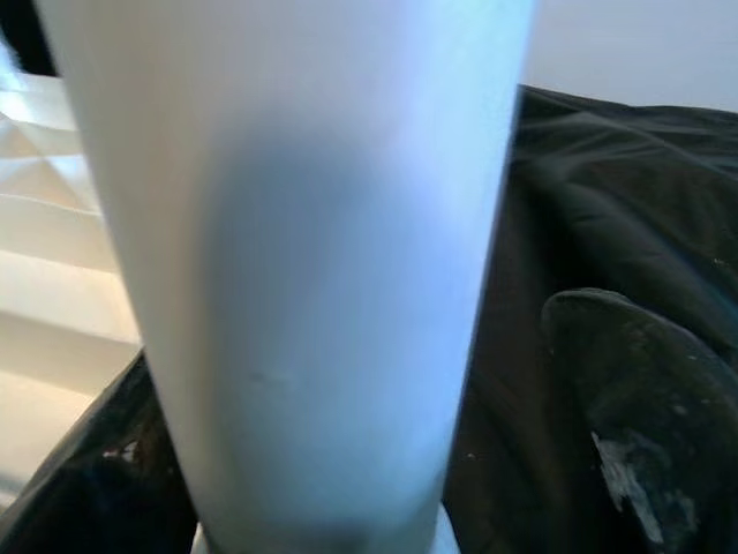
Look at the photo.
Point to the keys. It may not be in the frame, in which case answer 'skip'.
skip
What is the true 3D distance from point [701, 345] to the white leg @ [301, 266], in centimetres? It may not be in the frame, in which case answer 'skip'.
6
